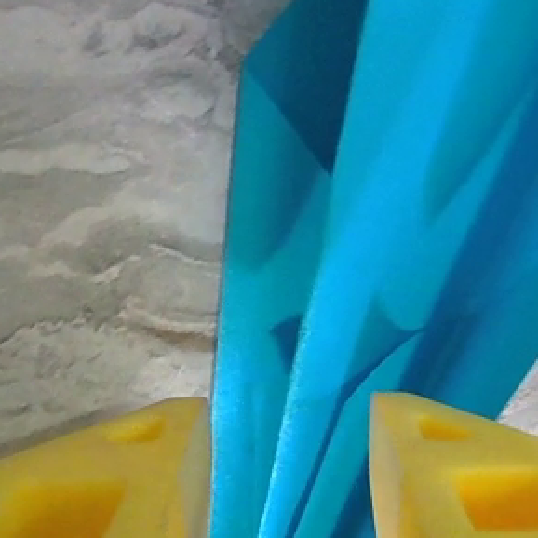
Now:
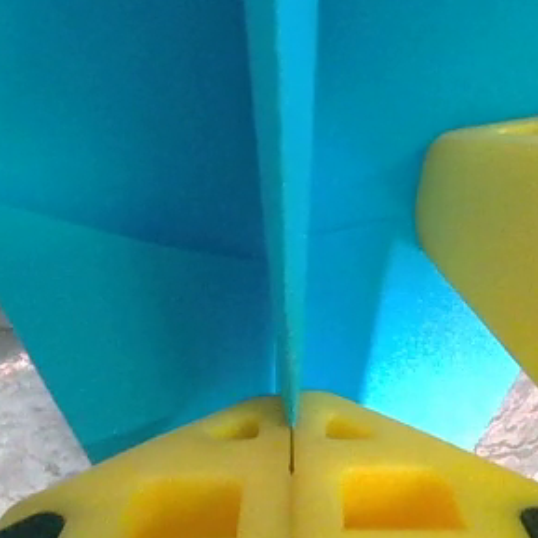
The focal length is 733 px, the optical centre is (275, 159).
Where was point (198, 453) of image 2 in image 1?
moved
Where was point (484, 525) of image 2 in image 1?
on the gripper
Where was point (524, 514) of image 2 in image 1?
on the gripper
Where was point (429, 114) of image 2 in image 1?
moved
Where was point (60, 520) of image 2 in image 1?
on the gripper
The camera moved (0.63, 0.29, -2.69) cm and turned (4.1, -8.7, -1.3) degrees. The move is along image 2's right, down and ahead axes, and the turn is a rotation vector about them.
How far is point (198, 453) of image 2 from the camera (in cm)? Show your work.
In image 1: it moved, so can't triangulate
Depth ≈ 7.4 cm
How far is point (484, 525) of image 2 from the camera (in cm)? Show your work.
In image 1: it moves with the camera, so can't triangulate
Depth ≈ 6.1 cm
